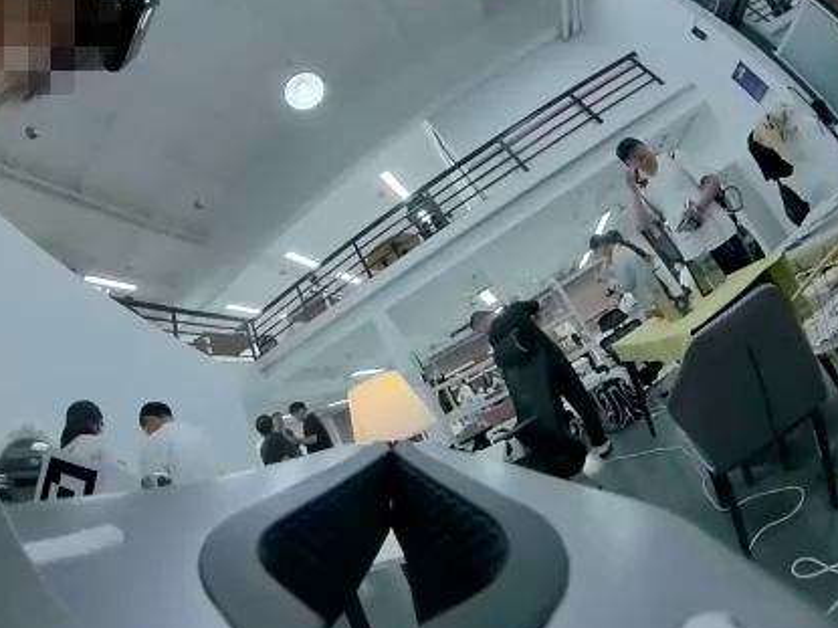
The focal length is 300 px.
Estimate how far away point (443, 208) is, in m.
4.15
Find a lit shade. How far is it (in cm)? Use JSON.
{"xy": [390, 408], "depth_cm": 66.3}
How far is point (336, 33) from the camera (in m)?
3.61
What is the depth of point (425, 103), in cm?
441.8
